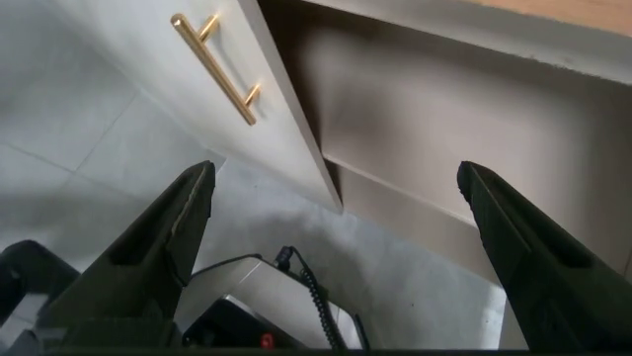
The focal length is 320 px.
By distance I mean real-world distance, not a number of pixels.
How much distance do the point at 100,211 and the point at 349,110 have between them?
1.925 feet

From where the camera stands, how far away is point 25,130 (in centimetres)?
50.4

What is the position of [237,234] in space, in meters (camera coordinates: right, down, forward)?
(-0.224, 0.164, 0.923)

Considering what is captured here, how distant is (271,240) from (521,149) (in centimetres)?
64.1

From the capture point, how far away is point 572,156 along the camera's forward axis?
442 mm

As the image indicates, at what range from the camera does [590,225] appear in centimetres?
41.1

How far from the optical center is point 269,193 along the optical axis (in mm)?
934

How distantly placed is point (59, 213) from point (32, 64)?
303 mm

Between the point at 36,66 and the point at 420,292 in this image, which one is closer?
the point at 36,66

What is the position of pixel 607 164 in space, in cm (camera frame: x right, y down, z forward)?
(39.0, -1.7, 43.0)

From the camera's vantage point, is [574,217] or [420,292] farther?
[420,292]

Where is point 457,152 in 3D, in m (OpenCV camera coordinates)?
(0.209, -0.036, 0.477)

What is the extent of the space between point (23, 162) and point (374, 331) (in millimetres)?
780

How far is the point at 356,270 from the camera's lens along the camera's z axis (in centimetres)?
82.5

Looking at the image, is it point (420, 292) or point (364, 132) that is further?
point (420, 292)

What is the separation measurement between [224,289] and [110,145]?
36.6 cm

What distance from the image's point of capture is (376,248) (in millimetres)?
828

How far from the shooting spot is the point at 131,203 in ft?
2.514

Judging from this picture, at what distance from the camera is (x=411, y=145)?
1.624ft

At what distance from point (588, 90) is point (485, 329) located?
0.536 m

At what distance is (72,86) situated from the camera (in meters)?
0.524
